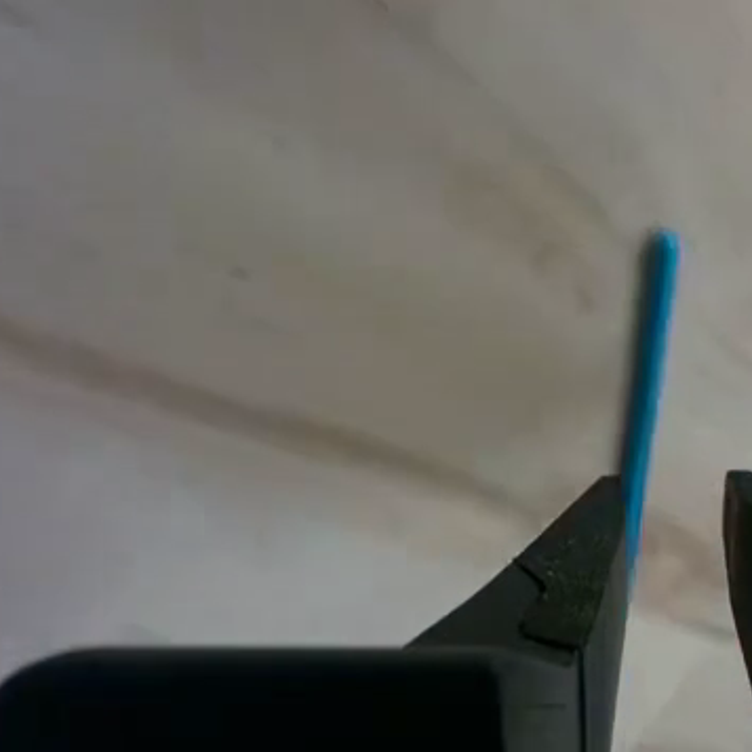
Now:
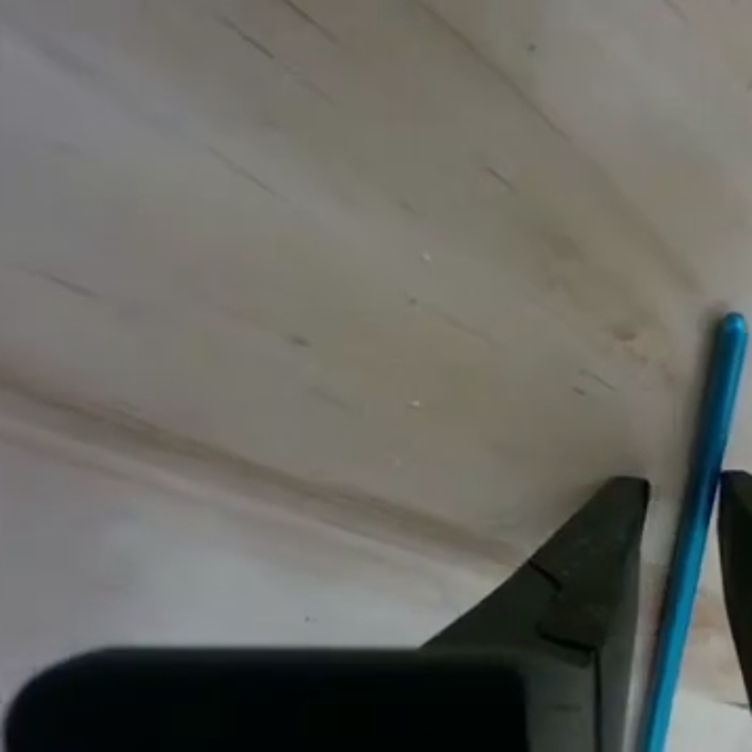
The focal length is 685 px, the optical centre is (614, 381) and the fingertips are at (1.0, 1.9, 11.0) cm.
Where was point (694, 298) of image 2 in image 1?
[609, 229]
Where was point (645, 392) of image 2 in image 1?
[581, 317]
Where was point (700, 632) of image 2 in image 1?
[649, 553]
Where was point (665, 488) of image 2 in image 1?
[604, 405]
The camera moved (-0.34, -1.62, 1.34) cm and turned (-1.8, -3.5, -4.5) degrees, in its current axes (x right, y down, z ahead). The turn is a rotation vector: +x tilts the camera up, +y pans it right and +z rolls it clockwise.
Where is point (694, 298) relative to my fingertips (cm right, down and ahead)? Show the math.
In image 1: (609, 229)
Lens distortion: small
With the camera's turn undone = (609, 229) rotated by (1.8, 3.5, 4.5) degrees = (664, 208)
Disparity in y = 208 − 298 = -90 px
Pixels from centre = 208 − 381 = -173 px
Depth = (focal length × move down − pixels from centre × move ahead) / disparity = (685 × (-1.62) − (-173) × 1.34) / (-90) = (-1109.7 − (-231.82)) / (-90) = -877.88 / (-90) = 9.8 cm
Right of the camera = (x − centre x) × depth / focal length = (694 − 614) × 9.8 / 685 = 1.1 cm
Down from the camera = (y − centre y) × depth / focal length = (298 − 381) × 9.8 / 685 = -1.2 cm
From the fingertips = (right, down, depth) − fingertips = (1.1, -1.2, 9.8) − (1.0, 1.9, 11.0) = (0.1, -3.1, -1.2) cm
Is that point where the fingertips would close? no
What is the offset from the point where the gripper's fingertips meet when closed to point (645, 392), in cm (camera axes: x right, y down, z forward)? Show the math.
In image 1: (581, 317)
Lens distortion: small
With the camera's turn undone = (581, 317) rotated by (1.8, 3.5, 4.5) degrees = (629, 295)
Disparity in y = 295 − 392 = -97 px
Pixels from centre = 295 − 381 = -86 px
Depth = (focal length × move down − pixels from centre × move ahead) / disparity = (685 × (-1.62) − (-86) × 1.34) / (-97) = (-1109.7 − (-115.24)) / (-97) = -994.46 / (-97) = 10.3 cm
Right of the camera = (x − centre x) × depth / focal length = (645 − 614) × 10.3 / 685 = 0.5 cm
Down from the camera = (y − centre y) × depth / focal length = (392 − 381) × 10.3 / 685 = 0.2 cm
From the fingertips = (right, down, depth) − fingertips = (0.5, 0.2, 10.3) − (1.0, 1.9, 11.0) = (-0.5, -1.7, -0.7) cm
Is that point where the fingertips would close? no
